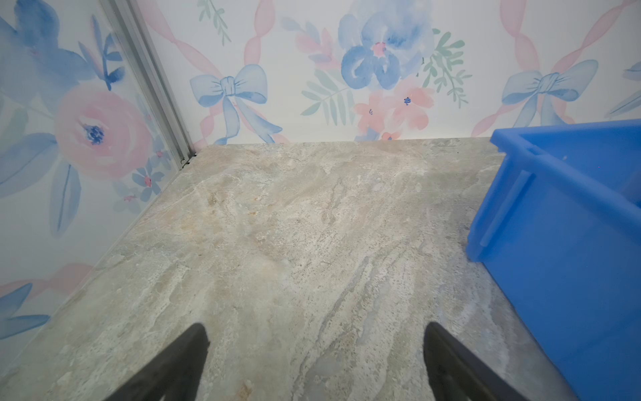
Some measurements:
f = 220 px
- Report the depth value at point <385, 25>.
a: 76 mm
b: 166 mm
c: 35 mm
d: 360 mm
- d
- the depth at point <381, 368>?
a: 116 mm
b: 165 mm
c: 82 mm
d: 58 mm
- b
- So how far is point <524, 70> from point <102, 266>?
a: 371 mm
b: 675 mm
c: 204 mm
- b
- which one closer to camera, point <133, 83> or point <180, 300>?
a: point <180, 300>
b: point <133, 83>
- a
- How far off is point <524, 70> from whoever took this picture?
a: 385 mm
b: 92 mm
c: 189 mm
- a
